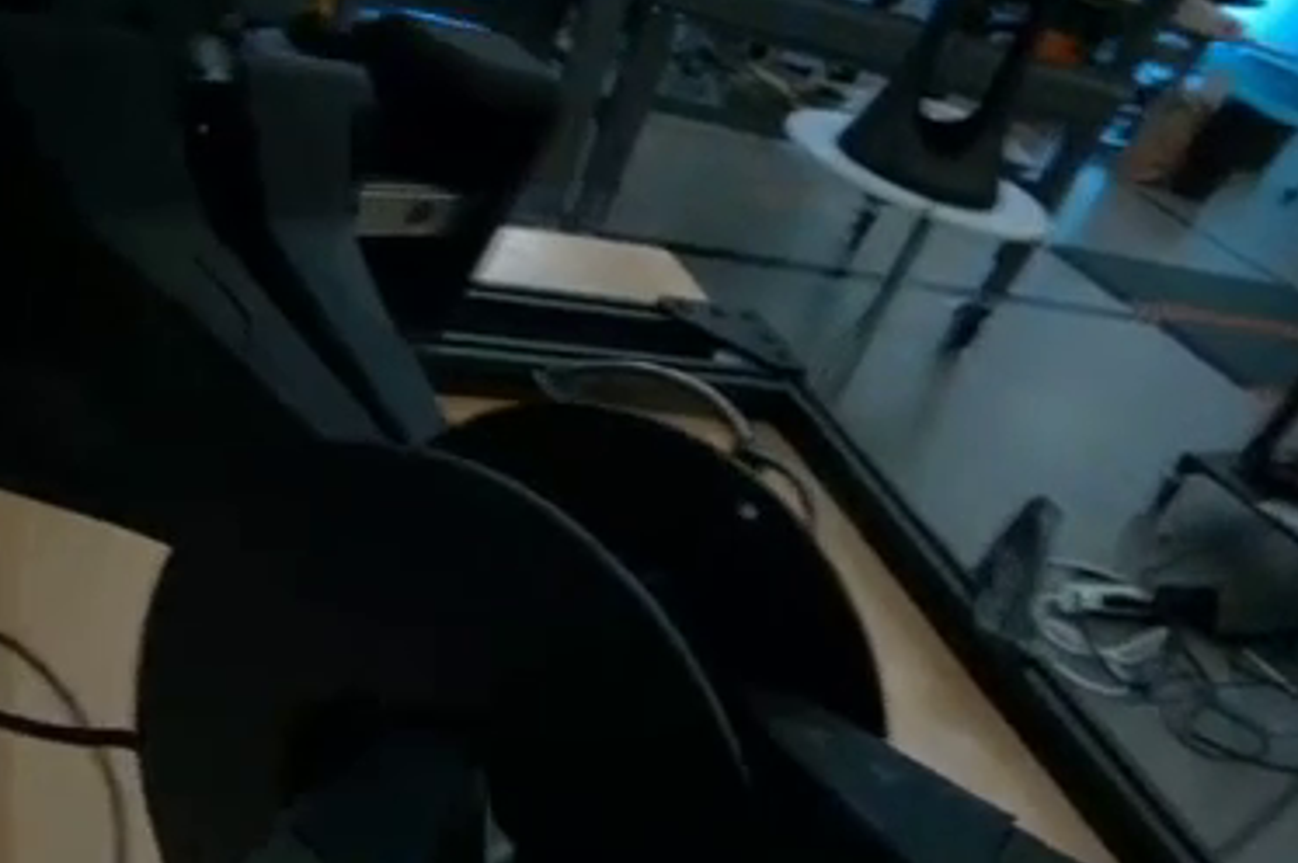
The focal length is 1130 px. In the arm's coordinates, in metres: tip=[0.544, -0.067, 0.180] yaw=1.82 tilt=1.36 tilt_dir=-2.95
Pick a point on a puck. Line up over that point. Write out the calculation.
Puck: at (429, 582)
Spot straight below the gripper: below the image
Gap right in the image ≈ -0.021 m
Gap up in the image ≈ -0.005 m (measured in the arm's xy plane; from this camera angle, the point appears above the landing spot)
Image right, in the arm's axes = (cos(yaw), sin(yaw)) = (cos(1.82), sin(1.82)) = (-0.247, 0.969)
Image up, in the arm's axes = (-sin(yaw), cos(yaw)) = (-0.969, -0.247)
Move = gap right × image right + gap up × image up = -0.021 × (-0.247, 0.969) + (-0.005) × (-0.969, -0.247) = (0.010, -0.019) m
Target = tip + move = (0.544, -0.067) + (0.010, -0.019) = (0.554, -0.086) m
Length of the move = √(0.010² + (-0.019)²) = 0.021 m
Lined up to begin with (within 0.02 m)? 0.021 ≥ 0.02, so no
